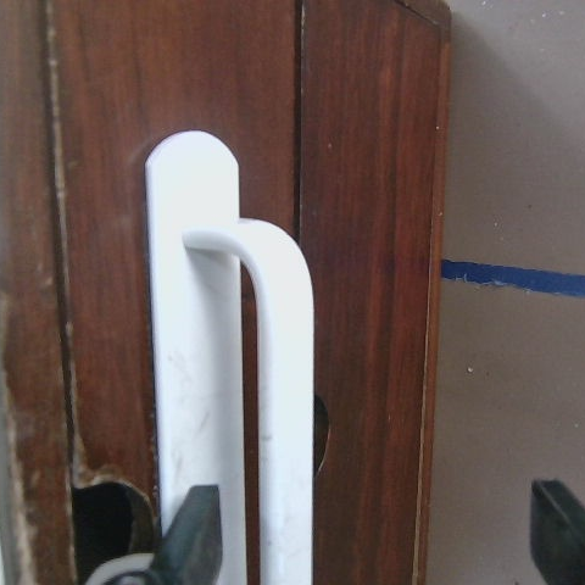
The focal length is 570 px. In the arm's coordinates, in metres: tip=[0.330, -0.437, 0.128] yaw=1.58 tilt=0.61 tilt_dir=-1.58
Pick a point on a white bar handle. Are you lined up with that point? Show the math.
White bar handle: pixel (279, 404)
Where the gripper would land, going straight down: (372, 498)
Offset right in the picture: about -0.002 m
Offset up in the picture: about 0.036 m
Picture right, in the arm's axes = (cos(yaw), sin(yaw)) = (cos(1.58), sin(1.58)) = (-0.009, 1.000)
Picture up, in the arm's axes = (-sin(yaw), cos(yaw)) = (-1.000, -0.009)
Move = offset right * picture right + offset up * picture up = -0.002 * (-0.009, 1.000) + 0.036 * (-1.000, -0.009) = (-0.036, -0.002) m
New position = tip + move = (0.330, -0.437) + (-0.036, -0.002) = (0.294, -0.439) m
Length of the move = sqrt((-0.036)^2 + (-0.002)^2) = 0.036 m
Lined up (within 0.02 m)? 0.036 >= 0.02, so no
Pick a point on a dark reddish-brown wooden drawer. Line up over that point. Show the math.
Dark reddish-brown wooden drawer: pixel (363, 243)
Where the gripper would land, going straight down: (372, 498)
Offset right in the picture: about -0.033 m
Offset up in the picture: about 0.072 m
Picture right, in the arm's axes = (cos(yaw), sin(yaw)) = (cos(1.58), sin(1.58)) = (-0.009, 1.000)
Picture up, in the arm's axes = (-sin(yaw), cos(yaw)) = (-1.000, -0.009)
Move = offset right * picture right + offset up * picture up = -0.033 * (-0.009, 1.000) + 0.072 * (-1.000, -0.009) = (-0.072, -0.034) m
New position = tip + move = (0.330, -0.437) + (-0.072, -0.034) = (0.258, -0.471) m
Length of the move = sqrt((-0.072)^2 + (-0.034)^2) = 0.080 m
Already lined up (within 0.02 m)? 0.080 >= 0.02, so no
